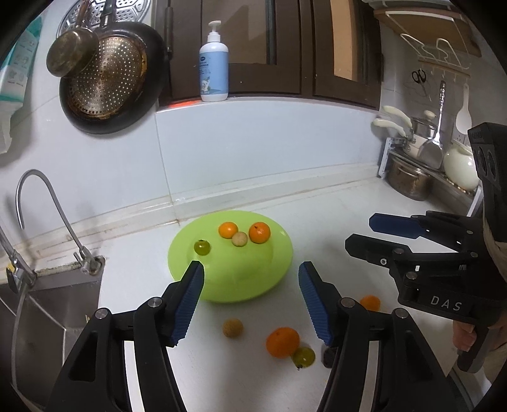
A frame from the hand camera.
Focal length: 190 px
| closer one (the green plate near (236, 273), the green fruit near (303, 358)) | The green fruit |
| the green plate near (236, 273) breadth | 21.5 cm |
